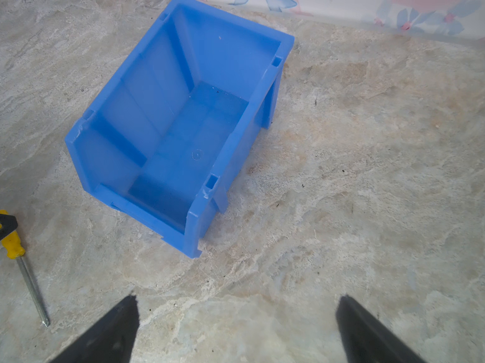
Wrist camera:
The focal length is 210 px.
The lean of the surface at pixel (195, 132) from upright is 89 deg.
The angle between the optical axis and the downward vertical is 19 deg.
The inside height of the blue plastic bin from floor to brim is 0.110 m.
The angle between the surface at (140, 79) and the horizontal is 89 deg.
